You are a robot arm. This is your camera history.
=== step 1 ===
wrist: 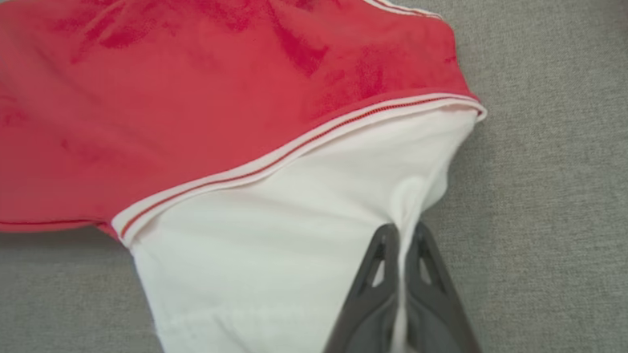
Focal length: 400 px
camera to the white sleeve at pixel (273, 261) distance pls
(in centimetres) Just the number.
15.4

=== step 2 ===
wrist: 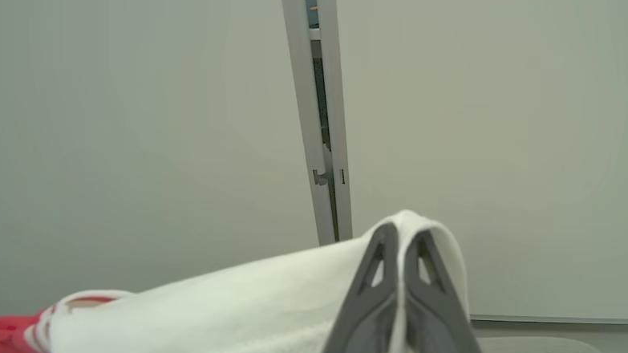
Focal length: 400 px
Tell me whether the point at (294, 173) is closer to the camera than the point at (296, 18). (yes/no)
no

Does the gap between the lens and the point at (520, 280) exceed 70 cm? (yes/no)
yes

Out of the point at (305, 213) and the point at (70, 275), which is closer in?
point at (305, 213)

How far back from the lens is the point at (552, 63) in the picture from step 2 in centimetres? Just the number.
66.2

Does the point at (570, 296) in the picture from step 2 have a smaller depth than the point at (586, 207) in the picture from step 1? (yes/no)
no

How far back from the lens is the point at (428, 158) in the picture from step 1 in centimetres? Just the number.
14.2

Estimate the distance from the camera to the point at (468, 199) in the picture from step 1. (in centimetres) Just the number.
17.3

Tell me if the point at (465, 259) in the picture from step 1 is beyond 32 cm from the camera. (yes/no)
no

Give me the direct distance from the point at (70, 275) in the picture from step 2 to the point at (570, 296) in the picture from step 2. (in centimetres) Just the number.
126.2

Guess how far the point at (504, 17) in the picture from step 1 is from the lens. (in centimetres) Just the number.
20.9

